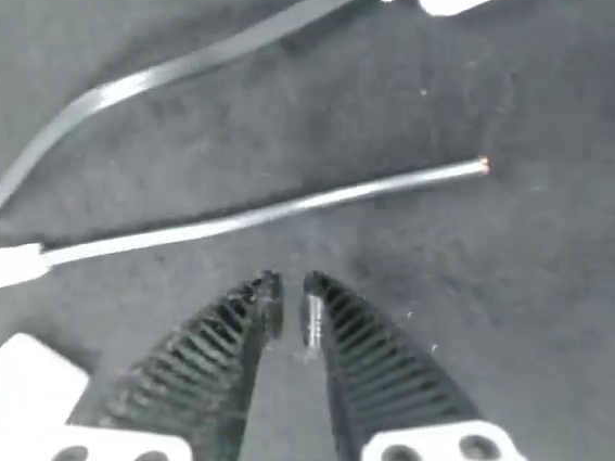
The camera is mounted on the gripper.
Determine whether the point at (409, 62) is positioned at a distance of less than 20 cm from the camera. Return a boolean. true
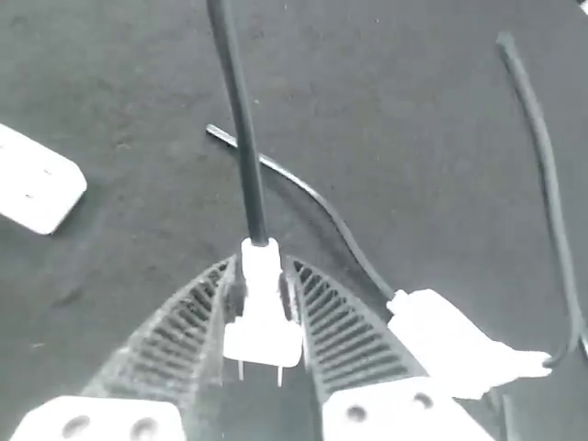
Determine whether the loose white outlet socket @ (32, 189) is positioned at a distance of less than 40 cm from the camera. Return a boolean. true
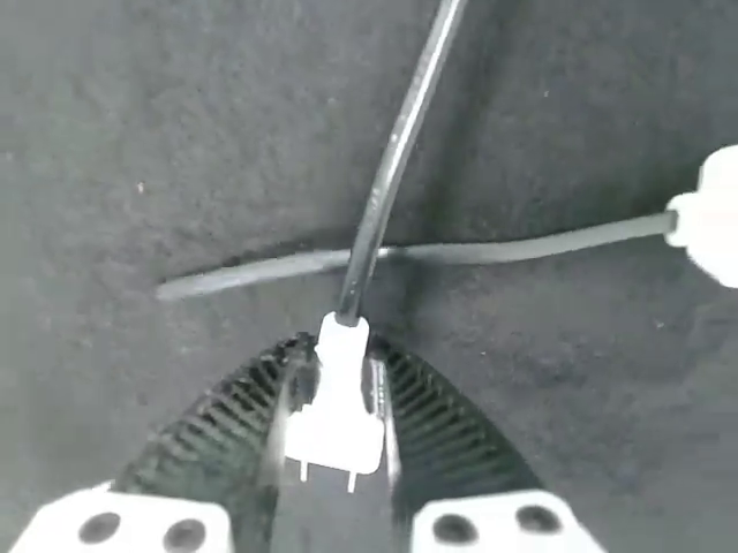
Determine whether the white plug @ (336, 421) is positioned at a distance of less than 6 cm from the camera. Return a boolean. false
